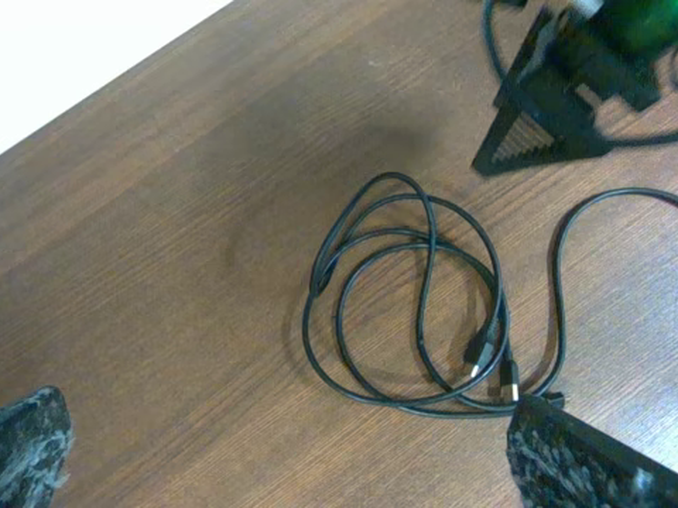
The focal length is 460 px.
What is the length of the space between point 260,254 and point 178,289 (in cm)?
8.8

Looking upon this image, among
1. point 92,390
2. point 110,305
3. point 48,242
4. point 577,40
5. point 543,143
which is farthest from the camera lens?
point 48,242

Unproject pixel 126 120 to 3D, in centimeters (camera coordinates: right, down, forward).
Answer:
(-24.9, -15.6, 51.5)

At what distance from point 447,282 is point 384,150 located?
15.1cm

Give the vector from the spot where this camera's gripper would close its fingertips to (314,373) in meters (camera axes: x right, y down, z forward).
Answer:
(-0.013, 0.072, 0.311)

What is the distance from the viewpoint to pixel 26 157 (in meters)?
0.51

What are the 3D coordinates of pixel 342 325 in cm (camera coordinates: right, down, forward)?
(0.2, 6.5, 41.8)

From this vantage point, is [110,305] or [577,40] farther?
[110,305]

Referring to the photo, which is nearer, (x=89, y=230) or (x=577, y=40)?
(x=577, y=40)

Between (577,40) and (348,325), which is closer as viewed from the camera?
(577,40)

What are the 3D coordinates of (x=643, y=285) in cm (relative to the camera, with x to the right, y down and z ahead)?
(25.9, 2.7, 41.3)

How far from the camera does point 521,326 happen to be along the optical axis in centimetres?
40.8

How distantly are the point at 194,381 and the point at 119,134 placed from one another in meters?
0.30

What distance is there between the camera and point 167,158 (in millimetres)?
493

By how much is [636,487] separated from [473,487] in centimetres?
34.3

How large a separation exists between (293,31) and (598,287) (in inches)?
16.64

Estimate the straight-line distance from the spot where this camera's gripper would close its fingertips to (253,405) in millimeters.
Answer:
327

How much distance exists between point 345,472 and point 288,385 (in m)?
0.08

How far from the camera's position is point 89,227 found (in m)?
0.47

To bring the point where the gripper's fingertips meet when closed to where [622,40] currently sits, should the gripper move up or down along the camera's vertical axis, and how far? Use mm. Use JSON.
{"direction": "up", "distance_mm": 153}

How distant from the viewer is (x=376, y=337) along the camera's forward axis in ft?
1.35

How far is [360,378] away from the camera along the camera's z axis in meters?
0.40

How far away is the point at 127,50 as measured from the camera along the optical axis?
523 mm

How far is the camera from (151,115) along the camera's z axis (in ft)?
1.69

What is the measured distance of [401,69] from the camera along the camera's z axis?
509 millimetres

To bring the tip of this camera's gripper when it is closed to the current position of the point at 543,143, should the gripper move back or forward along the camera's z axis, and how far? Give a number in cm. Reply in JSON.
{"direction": "forward", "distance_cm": 19.8}

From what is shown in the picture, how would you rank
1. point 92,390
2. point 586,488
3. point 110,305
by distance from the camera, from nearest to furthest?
1. point 586,488
2. point 92,390
3. point 110,305
